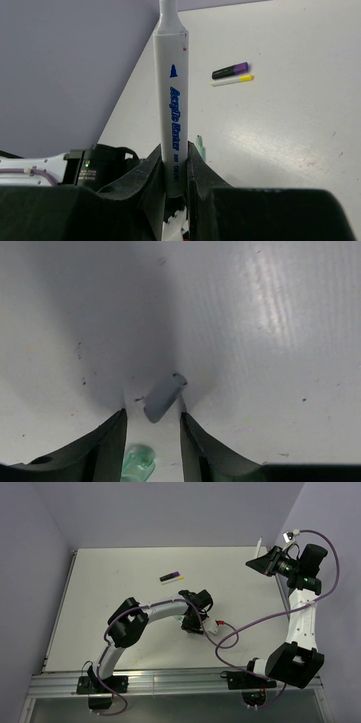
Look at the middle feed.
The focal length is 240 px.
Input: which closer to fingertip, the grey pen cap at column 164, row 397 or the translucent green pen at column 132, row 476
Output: The grey pen cap.
